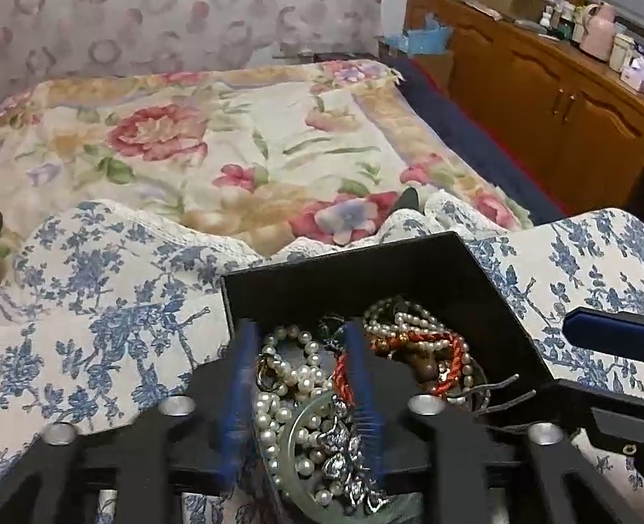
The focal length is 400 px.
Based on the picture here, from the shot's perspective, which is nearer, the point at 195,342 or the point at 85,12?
the point at 195,342

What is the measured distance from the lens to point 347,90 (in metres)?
1.114

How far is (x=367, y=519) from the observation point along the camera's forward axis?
0.495ft

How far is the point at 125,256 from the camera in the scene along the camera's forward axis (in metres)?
0.533

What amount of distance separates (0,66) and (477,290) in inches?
84.21

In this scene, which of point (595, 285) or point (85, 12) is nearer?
point (595, 285)

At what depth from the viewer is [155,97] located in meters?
1.004

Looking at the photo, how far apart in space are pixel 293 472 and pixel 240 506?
3.3cm

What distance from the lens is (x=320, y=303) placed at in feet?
0.694

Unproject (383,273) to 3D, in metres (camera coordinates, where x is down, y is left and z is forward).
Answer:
(0.006, -0.033, 0.212)

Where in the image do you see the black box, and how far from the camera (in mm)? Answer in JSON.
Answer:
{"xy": [439, 273], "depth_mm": 221}

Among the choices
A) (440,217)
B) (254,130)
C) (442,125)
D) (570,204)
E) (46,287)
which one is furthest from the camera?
(570,204)

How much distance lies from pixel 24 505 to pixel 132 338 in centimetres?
17.3

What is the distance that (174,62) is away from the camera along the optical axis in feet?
5.444

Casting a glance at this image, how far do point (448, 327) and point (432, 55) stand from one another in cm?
171.1

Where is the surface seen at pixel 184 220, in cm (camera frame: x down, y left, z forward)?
(-7.0, 23.8, 65.7)

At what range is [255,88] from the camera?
1082mm

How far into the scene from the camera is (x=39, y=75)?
4.557 feet

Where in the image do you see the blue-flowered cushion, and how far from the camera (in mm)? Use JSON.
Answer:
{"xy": [57, 328], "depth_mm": 202}
